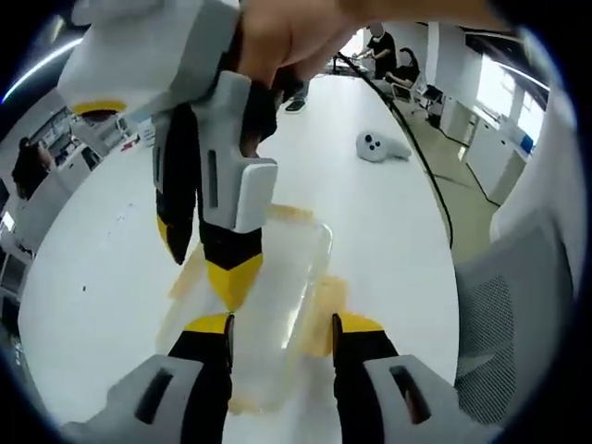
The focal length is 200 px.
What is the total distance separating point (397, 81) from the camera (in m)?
1.816

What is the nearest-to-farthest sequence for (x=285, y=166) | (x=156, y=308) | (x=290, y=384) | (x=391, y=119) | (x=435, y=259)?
(x=290, y=384), (x=156, y=308), (x=435, y=259), (x=285, y=166), (x=391, y=119)

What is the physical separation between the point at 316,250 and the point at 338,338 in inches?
6.31

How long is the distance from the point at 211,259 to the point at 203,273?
0.150 metres

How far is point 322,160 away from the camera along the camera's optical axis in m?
0.368

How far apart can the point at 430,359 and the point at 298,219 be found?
0.843ft

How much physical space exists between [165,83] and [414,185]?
0.394 meters

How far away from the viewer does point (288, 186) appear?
32.1 centimetres

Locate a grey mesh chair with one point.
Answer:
(517, 305)

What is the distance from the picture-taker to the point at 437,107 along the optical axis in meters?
2.118

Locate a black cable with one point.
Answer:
[417, 148]

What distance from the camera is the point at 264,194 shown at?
8.4cm

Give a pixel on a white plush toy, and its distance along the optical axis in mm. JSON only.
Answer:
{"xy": [379, 146], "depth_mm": 345}

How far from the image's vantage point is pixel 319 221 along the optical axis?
271 mm

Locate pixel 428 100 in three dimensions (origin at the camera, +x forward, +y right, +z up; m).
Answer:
(2.100, 2.229, 2.004)

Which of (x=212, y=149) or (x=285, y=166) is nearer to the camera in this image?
(x=212, y=149)

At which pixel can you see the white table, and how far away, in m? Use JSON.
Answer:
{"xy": [370, 230], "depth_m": 0.256}

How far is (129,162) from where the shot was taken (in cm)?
46.5

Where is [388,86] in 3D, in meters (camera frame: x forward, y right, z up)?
(1.905, 1.311, 1.846)

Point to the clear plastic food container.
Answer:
(283, 277)

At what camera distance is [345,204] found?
0.290 meters

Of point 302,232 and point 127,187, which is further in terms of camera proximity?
point 127,187
